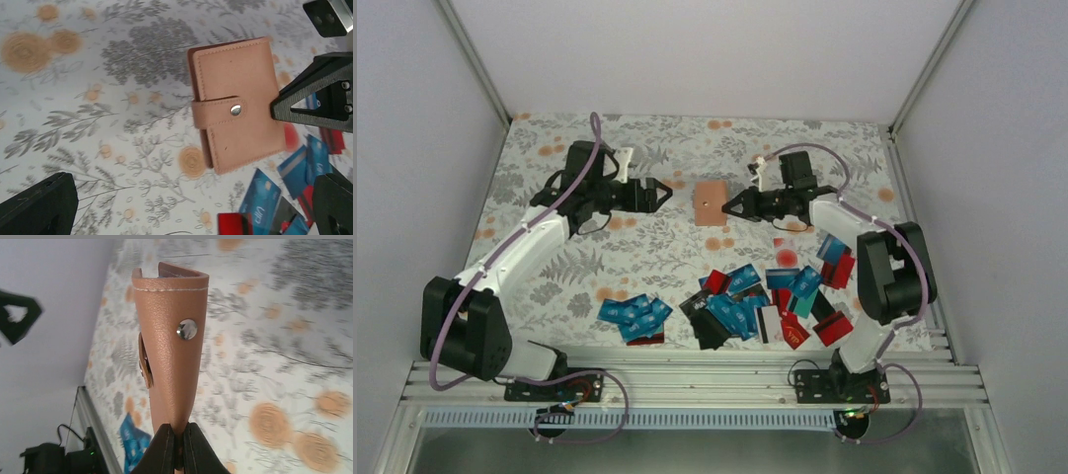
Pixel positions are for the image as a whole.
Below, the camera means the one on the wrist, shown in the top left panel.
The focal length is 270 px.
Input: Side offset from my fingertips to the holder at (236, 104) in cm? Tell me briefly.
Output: Close to 3.5 centimeters to the right.
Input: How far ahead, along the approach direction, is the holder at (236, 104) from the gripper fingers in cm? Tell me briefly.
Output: 12.5 centimeters more.
